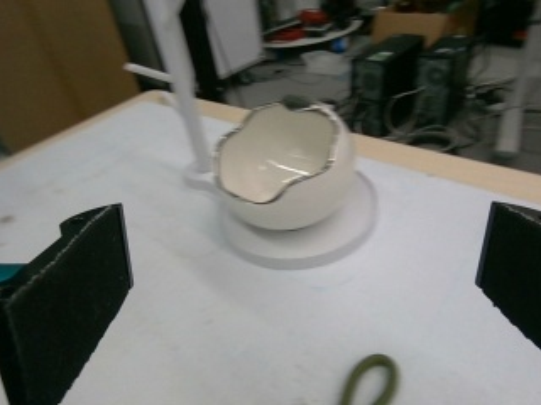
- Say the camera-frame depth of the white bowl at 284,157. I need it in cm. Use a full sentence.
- The camera is separated from the white bowl at 284,157 by 38.2 cm.
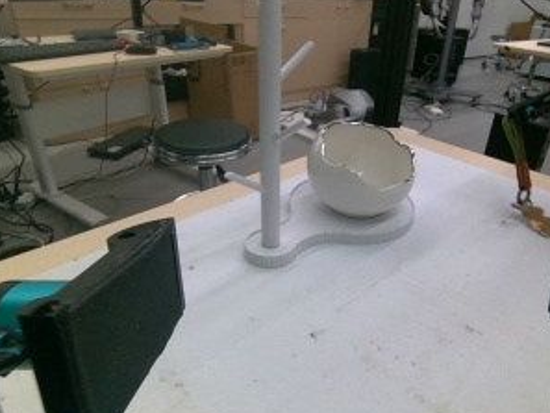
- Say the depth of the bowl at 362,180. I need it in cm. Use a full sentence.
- The camera is separated from the bowl at 362,180 by 45.5 cm.
